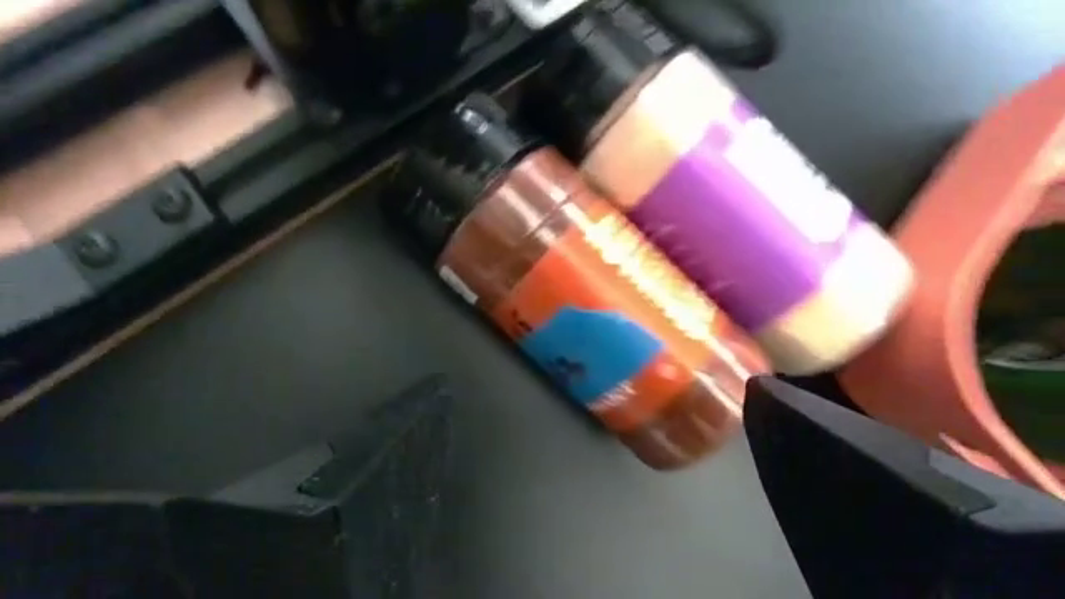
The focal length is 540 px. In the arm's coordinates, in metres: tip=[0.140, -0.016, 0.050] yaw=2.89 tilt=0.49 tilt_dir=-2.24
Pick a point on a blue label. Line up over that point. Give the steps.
Blue label: at (583, 333)
Where the gripper would land: (526, 384)
Offset right in the picture: about 0.009 m
Offset up in the picture: about 0.015 m
Picture right, in the arm's axes = (cos(yaw), sin(yaw)) = (cos(2.89), sin(2.89)) = (-0.969, 0.249)
Picture up, in the arm's axes = (-sin(yaw), cos(yaw)) = (-0.249, -0.969)
Move = offset right * picture right + offset up * picture up = 0.009 * (-0.969, 0.249) + 0.015 * (-0.249, -0.969) = (-0.012, -0.012) m
Target = tip + move = (0.140, -0.016) + (-0.012, -0.012) = (0.128, -0.028) m
Length of the move = sqrt((-0.012)^2 + (-0.012)^2) = 0.017 m
Lined up before the move (within 0.02 m)? 0.017 < 0.02, so yes
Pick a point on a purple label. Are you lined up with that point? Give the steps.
Purple label: at (747, 217)
Where the gripper would land: (526, 384)
Offset right in the picture: about 0.053 m
Offset up in the picture: about 0.047 m
Picture right, in the arm's axes = (cos(yaw), sin(yaw)) = (cos(2.89), sin(2.89)) = (-0.969, 0.249)
Picture up, in the arm's axes = (-sin(yaw), cos(yaw)) = (-0.249, -0.969)
Move = offset right * picture right + offset up * picture up = 0.053 * (-0.969, 0.249) + 0.047 * (-0.249, -0.969) = (-0.063, -0.032) m
Target = tip + move = (0.140, -0.016) + (-0.063, -0.032) = (0.077, -0.048) m
Length of the move = sqrt((-0.063)^2 + (-0.032)^2) = 0.071 m
Lined up (within 0.02 m)? 0.071 >= 0.02, so no
